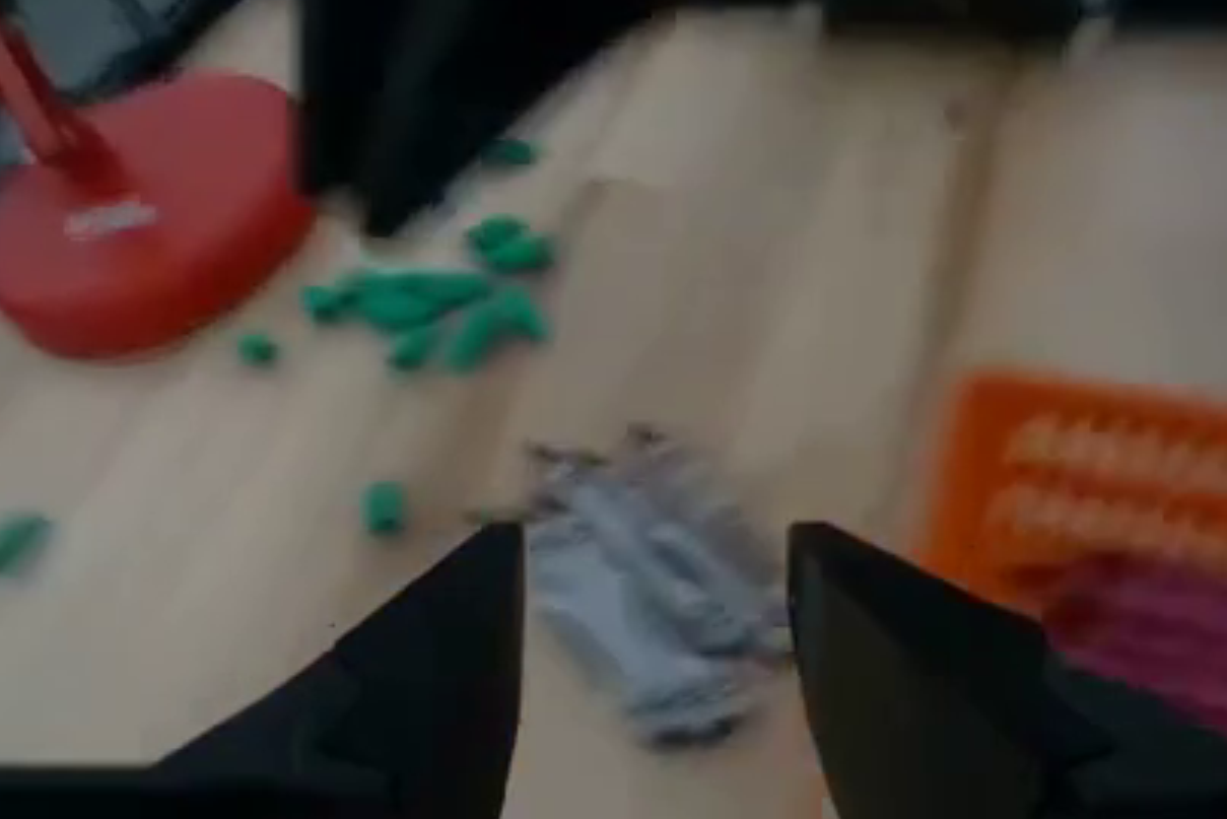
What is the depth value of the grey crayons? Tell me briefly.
The z-distance from the camera to the grey crayons is 27 cm.
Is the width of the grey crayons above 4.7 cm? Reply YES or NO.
YES.
